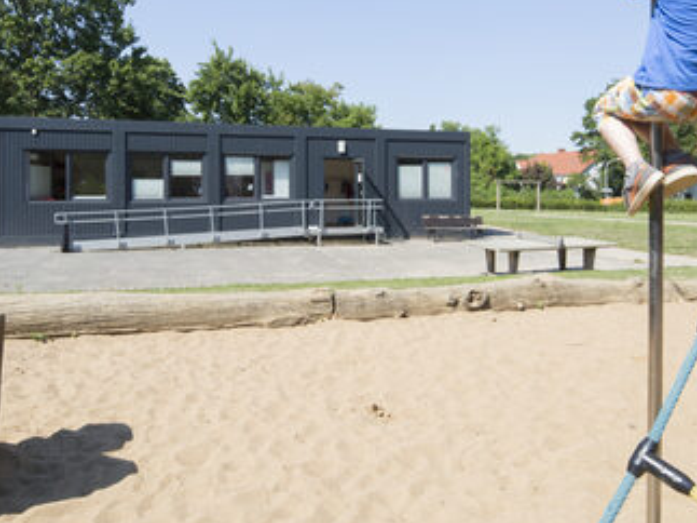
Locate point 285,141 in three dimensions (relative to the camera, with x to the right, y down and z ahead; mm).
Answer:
(-1990, -3896, 20785)

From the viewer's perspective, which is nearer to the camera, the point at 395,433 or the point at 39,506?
the point at 39,506

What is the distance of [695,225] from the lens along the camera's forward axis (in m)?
25.1

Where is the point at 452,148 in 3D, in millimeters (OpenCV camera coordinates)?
(3573, -3897, 21689)

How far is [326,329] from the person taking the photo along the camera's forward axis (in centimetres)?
698

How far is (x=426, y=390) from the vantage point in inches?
203

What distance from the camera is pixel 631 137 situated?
8.05ft

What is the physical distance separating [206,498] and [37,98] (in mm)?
30818

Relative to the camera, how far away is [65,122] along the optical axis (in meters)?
19.2

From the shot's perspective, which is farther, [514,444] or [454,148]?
[454,148]

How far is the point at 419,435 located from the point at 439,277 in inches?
250

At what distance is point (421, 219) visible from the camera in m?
21.6

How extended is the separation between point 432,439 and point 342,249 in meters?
13.7

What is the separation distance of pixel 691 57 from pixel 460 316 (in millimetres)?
5670

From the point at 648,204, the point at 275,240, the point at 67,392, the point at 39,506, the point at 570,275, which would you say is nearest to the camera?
the point at 648,204

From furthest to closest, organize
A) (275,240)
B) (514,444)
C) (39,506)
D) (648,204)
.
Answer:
(275,240) > (514,444) > (39,506) > (648,204)

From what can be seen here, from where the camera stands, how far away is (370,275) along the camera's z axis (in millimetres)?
11539

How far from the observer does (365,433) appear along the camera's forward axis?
14.2 ft

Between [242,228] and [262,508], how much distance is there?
1774 cm

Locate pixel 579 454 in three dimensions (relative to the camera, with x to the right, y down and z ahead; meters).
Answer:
(1.44, 1.19, 3.96)

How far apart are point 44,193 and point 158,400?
664 inches

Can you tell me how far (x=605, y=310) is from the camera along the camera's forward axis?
315 inches

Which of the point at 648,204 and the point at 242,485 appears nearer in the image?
the point at 648,204
